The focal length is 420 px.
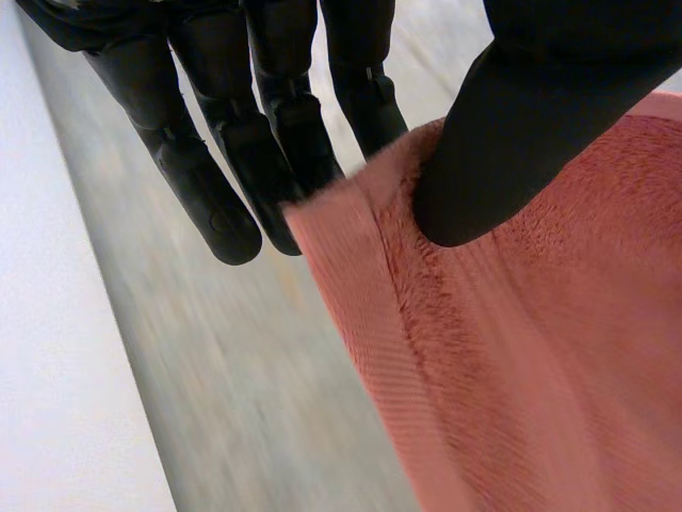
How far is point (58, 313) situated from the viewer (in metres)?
0.495

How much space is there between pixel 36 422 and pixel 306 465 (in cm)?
27.5

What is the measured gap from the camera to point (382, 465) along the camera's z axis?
0.434 meters

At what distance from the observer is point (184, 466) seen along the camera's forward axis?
1.513ft

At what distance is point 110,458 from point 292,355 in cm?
22.3

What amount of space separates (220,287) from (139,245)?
0.443ft

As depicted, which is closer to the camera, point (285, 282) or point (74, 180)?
point (285, 282)

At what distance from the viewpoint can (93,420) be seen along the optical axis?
45.6 centimetres

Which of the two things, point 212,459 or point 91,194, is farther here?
point 91,194

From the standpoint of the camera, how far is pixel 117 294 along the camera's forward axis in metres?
0.537

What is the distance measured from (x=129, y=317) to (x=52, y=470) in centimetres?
18.1

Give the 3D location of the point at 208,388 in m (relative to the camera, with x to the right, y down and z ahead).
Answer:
(-0.155, 0.150, 0.482)

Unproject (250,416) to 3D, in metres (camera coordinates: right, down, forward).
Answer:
(-0.102, 0.176, 0.467)

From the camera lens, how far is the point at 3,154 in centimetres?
55.4

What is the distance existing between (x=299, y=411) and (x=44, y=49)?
0.715 m

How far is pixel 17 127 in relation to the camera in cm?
59.4

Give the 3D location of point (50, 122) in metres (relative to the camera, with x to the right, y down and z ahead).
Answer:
(-0.451, -0.213, 0.641)

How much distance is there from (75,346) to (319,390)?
293 mm

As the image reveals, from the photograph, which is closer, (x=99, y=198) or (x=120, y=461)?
(x=120, y=461)

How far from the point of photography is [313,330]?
0.478m

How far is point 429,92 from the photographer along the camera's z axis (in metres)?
0.505
